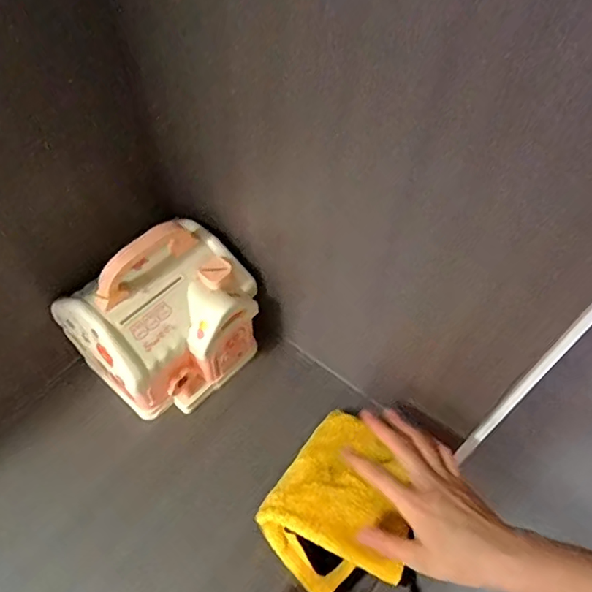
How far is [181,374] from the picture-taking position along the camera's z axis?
0.570 metres

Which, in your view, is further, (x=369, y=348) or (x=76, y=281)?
(x=76, y=281)

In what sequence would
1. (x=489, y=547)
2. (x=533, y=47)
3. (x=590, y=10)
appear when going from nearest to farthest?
(x=590, y=10)
(x=533, y=47)
(x=489, y=547)

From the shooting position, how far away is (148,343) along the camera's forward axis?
52.5 cm

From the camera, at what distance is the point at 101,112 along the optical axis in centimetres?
55.0

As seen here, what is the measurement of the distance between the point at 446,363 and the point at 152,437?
402 mm

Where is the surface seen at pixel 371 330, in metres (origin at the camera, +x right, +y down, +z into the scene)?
(0.080, 0.037, 0.536)

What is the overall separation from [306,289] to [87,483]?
377 mm

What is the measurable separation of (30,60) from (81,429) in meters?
0.433

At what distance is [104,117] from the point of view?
0.552m

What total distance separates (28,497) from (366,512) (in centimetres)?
40.2

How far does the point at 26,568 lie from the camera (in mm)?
574

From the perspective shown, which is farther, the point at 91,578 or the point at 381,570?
the point at 91,578

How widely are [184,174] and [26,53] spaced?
0.189 meters

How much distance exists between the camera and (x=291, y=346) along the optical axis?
662 mm

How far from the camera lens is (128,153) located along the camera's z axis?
1.882 ft

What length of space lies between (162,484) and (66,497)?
11.6cm

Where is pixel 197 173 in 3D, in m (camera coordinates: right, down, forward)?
(-0.103, -0.128, 0.534)

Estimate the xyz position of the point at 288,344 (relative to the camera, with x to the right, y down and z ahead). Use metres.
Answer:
(-0.010, 0.063, 0.662)

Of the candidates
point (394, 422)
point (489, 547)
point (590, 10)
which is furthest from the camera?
point (394, 422)

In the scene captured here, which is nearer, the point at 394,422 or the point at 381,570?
the point at 381,570

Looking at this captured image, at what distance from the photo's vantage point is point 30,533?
1.941 ft

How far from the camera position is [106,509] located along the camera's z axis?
25.19 inches
